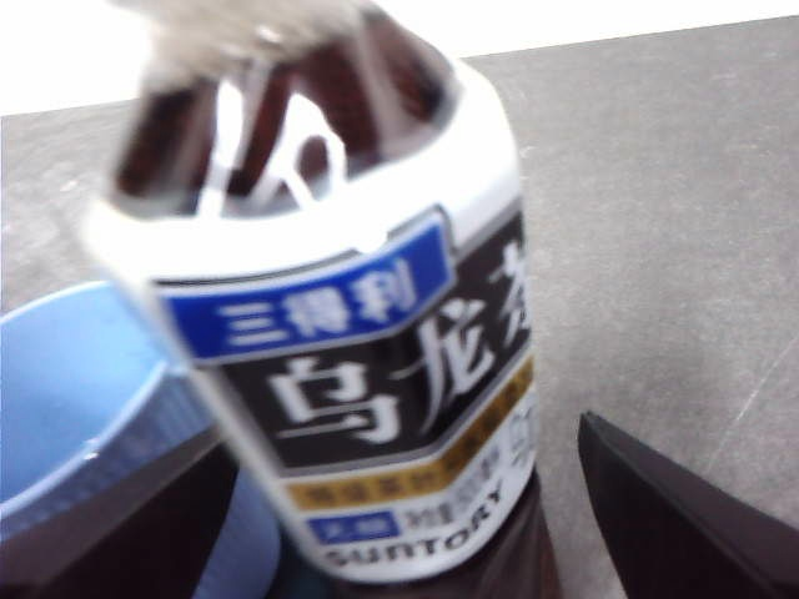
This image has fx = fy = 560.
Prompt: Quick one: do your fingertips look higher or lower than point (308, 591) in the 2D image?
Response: higher

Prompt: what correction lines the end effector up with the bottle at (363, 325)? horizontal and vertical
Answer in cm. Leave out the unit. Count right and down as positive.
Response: (-0.6, -5.0)

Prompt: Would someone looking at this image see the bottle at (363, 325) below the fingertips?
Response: no

